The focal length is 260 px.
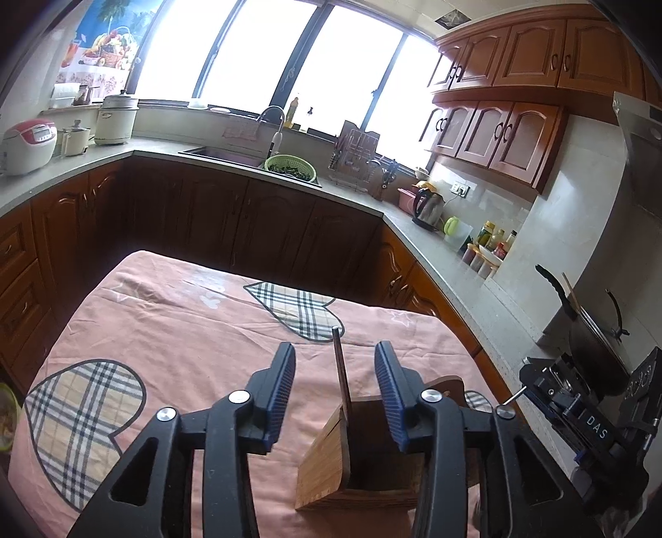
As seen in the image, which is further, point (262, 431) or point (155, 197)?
point (155, 197)

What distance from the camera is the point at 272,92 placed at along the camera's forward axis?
1.534 m

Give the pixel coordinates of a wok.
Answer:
(596,335)

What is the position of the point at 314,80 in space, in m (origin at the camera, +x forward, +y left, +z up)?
(1.532, 0.144, 1.565)

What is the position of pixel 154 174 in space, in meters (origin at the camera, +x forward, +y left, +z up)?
(1.034, 0.953, 0.580)

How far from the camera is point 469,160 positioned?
3.812ft

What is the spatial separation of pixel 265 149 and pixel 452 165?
4.822 ft

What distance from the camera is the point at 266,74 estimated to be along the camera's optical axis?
143.4 cm

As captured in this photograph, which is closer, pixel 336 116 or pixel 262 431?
pixel 262 431

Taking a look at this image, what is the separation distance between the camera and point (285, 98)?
5.111 ft

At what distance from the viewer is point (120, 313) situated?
0.980 ft

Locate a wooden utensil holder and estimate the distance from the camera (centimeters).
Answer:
(331, 459), 16.0 centimeters

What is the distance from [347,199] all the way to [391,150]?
1.025m

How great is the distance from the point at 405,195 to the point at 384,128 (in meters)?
0.674

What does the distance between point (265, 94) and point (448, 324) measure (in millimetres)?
1972

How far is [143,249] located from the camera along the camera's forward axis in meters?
1.245

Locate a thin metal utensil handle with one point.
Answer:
(341, 368)

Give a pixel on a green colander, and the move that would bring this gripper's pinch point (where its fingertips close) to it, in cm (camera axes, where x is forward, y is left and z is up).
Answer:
(289, 166), offset (135.0, 27.2, 76.3)

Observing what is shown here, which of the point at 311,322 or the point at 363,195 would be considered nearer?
the point at 311,322

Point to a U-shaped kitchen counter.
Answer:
[434, 248]

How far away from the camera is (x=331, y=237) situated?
4.624ft

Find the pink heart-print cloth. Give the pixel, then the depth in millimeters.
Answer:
(185, 331), 336 millimeters

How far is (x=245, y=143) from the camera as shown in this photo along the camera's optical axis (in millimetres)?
1548
